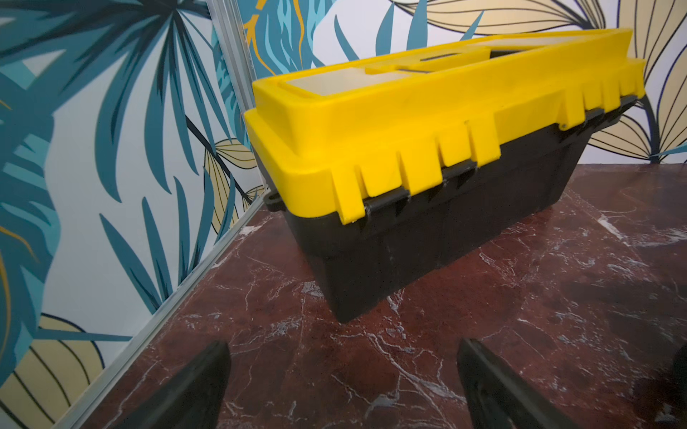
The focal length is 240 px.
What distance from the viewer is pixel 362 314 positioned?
22.6 centimetres

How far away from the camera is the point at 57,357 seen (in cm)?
22.7

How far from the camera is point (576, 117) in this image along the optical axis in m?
0.19

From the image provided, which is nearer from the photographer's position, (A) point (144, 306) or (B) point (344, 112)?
(B) point (344, 112)

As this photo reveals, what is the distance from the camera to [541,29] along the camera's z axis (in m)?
0.33

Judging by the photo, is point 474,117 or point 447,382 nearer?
point 474,117

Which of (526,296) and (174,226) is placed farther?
(174,226)

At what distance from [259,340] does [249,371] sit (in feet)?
0.08

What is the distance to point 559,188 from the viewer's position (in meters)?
0.30

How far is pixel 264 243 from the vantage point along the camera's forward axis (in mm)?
324

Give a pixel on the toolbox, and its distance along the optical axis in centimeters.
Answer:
(409, 148), 13.5 centimeters

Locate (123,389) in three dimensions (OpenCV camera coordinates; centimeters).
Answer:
(-18.2, 13.7, 19.9)

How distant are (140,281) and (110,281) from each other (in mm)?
33

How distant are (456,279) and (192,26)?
47.6 cm

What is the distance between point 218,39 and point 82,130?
0.26 metres

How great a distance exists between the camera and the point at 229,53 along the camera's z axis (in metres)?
0.41

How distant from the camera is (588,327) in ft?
0.65

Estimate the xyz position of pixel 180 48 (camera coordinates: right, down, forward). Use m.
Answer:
(-0.227, -0.217, 0.336)
